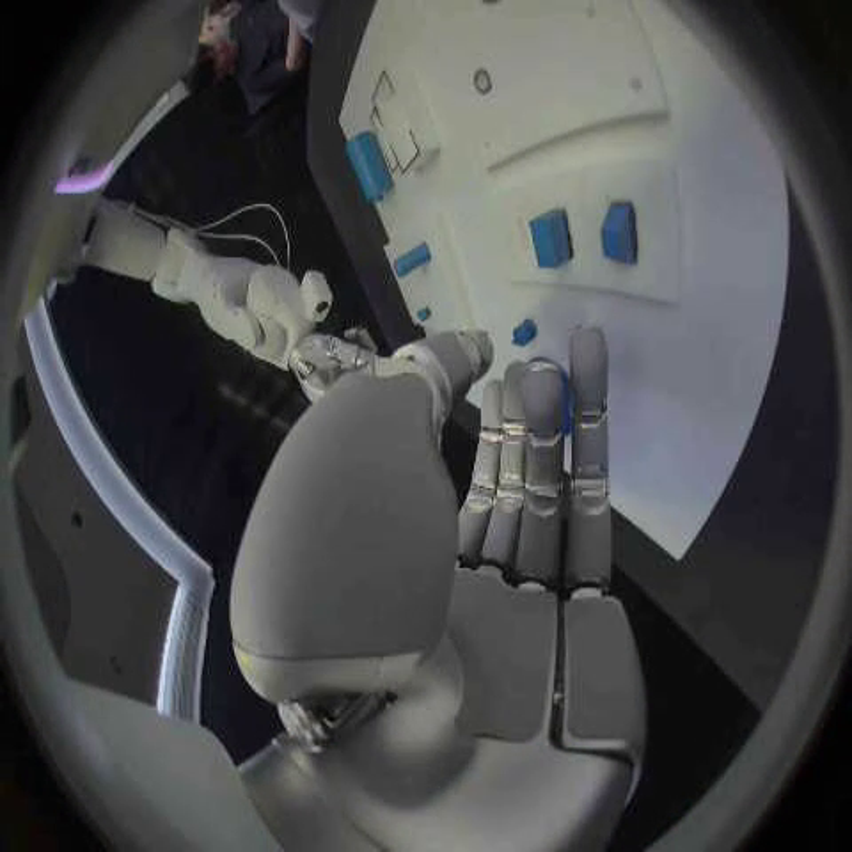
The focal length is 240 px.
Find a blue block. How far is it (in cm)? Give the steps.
Location: (551, 238)
Endpoints: (547, 212), (555, 267)
Apparent span = sqrt((555 - 547)^2 + (267 - 212)^2) = 56 px
Physical span: about 2.4 cm
Distance = focal length * physical span / apparent span = 240 * 2.4 / 56 = 10.3 cm
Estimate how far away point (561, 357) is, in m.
0.17
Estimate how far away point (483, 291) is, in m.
0.20
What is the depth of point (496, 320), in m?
0.21
